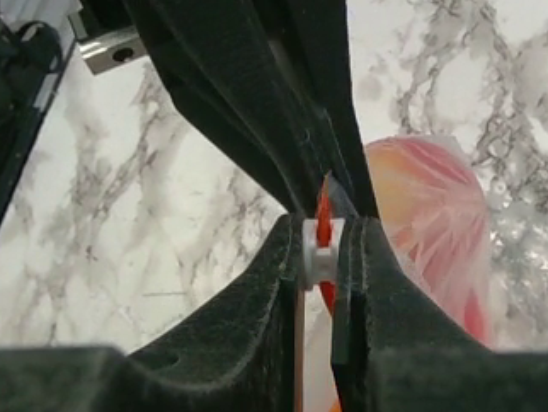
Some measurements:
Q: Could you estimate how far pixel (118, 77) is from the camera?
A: around 601 mm
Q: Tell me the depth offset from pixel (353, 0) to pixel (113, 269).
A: around -112 mm
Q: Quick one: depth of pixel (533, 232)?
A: around 474 mm
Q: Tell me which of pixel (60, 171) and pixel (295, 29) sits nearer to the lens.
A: pixel (295, 29)
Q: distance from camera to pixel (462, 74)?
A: around 556 mm
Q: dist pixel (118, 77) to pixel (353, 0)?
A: around 225 mm
